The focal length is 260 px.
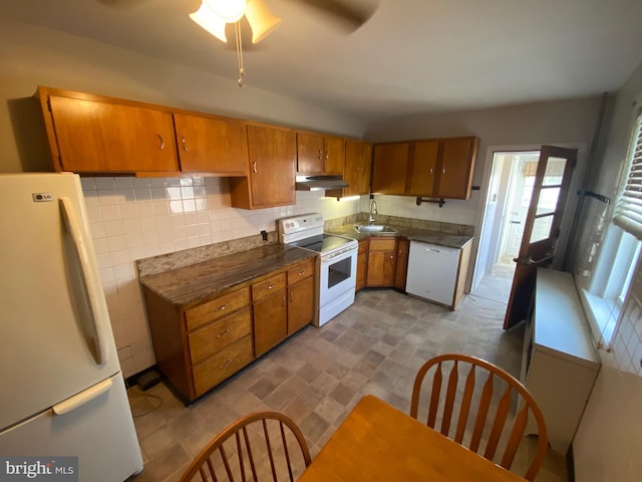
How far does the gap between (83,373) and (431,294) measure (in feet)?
11.1

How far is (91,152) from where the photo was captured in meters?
1.47

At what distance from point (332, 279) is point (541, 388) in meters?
1.91

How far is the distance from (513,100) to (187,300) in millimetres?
3633

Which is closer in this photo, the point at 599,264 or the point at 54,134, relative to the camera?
the point at 54,134

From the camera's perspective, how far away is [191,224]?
225 cm

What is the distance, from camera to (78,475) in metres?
1.29

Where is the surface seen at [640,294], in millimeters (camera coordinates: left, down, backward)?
(-1545, 259, -1259)

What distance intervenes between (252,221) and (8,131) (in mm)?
1684

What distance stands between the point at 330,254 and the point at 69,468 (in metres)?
2.27

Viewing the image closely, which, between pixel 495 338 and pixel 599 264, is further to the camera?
pixel 495 338

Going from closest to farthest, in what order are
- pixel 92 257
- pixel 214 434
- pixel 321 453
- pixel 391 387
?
pixel 321 453
pixel 92 257
pixel 214 434
pixel 391 387

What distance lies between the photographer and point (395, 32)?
146 centimetres

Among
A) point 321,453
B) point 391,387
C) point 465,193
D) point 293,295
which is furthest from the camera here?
point 465,193

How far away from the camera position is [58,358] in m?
1.16

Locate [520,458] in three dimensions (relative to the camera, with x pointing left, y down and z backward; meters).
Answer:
(-1.27, 1.39, -1.66)

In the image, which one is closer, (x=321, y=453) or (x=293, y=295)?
(x=321, y=453)

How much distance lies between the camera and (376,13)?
1272 millimetres

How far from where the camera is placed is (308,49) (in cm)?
170

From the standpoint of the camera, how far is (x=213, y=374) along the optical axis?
1.99 meters

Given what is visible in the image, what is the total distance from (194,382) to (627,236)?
3189 mm

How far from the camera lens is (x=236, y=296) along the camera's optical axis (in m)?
2.02

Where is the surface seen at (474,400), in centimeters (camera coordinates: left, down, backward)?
(-119, 122, -201)
